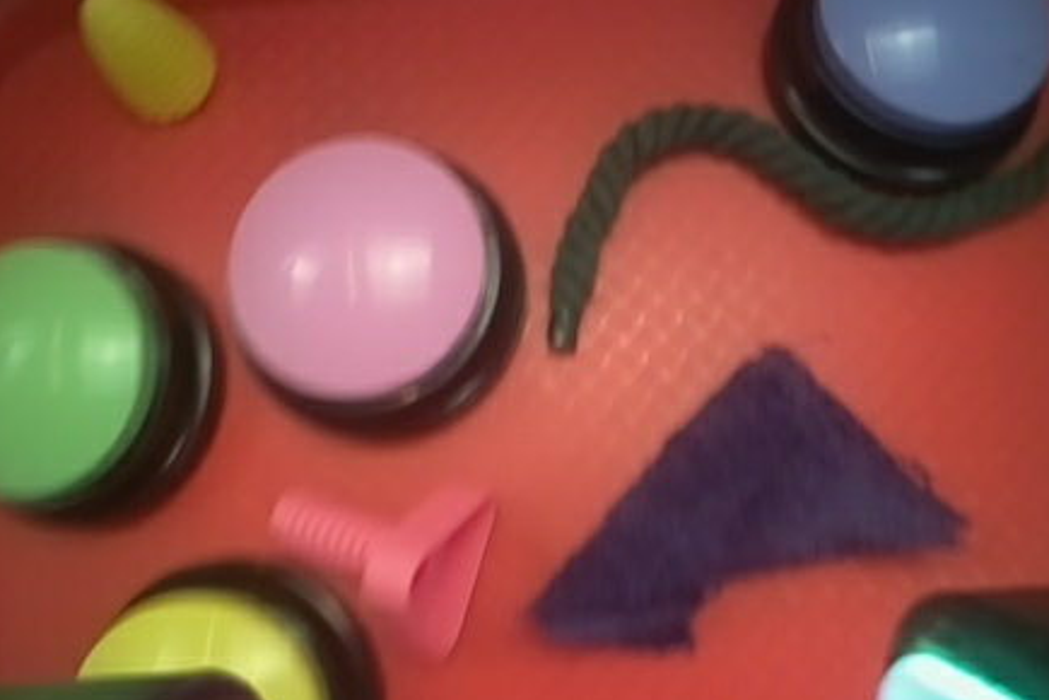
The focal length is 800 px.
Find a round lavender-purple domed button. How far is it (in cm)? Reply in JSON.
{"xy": [934, 13], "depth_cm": 21.9}
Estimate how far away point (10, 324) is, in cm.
21.3
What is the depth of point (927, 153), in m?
0.231
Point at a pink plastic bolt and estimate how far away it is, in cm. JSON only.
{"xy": [396, 556], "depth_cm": 19.7}
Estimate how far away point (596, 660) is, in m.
0.232
